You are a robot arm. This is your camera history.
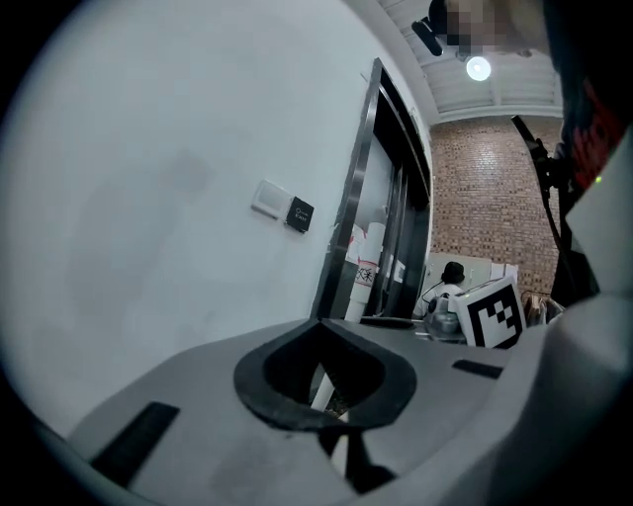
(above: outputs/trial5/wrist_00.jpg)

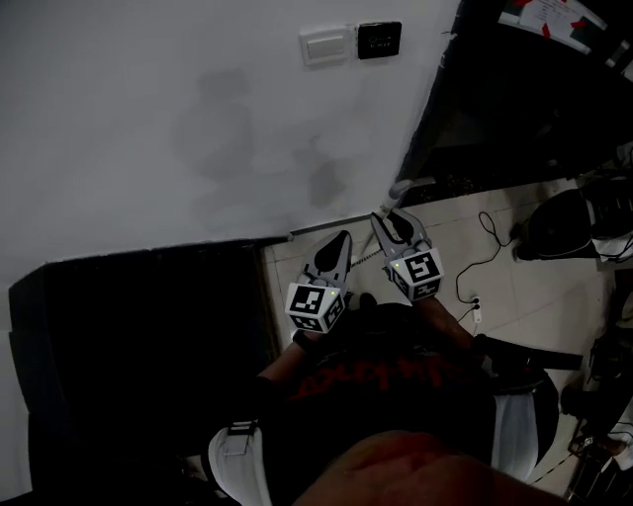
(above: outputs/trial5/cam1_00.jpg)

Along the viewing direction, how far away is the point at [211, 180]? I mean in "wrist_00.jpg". 28.4cm
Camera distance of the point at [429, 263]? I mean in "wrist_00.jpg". 252.5cm
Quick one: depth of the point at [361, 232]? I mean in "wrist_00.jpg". 112.1cm
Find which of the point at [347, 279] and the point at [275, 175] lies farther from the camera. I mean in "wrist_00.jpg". the point at [347, 279]
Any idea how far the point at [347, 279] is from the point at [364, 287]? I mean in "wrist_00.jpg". 90.1cm
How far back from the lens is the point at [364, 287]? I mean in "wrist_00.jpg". 17.7cm
